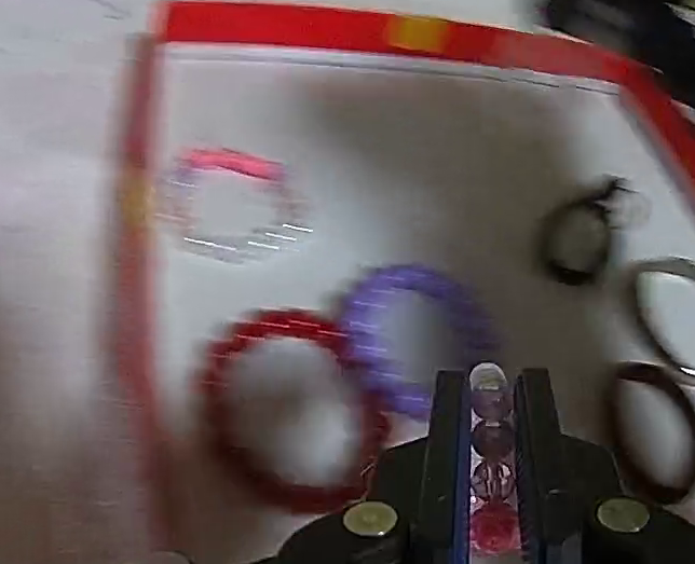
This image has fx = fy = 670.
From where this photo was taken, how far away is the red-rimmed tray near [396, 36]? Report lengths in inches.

12.0 inches

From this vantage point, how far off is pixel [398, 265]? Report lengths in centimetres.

22.6 centimetres

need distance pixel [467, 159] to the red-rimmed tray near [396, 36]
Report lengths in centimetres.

7.6 centimetres

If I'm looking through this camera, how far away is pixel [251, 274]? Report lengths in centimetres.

21.9 centimetres

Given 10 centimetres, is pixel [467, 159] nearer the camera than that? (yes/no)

No

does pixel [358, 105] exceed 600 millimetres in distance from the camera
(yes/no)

No

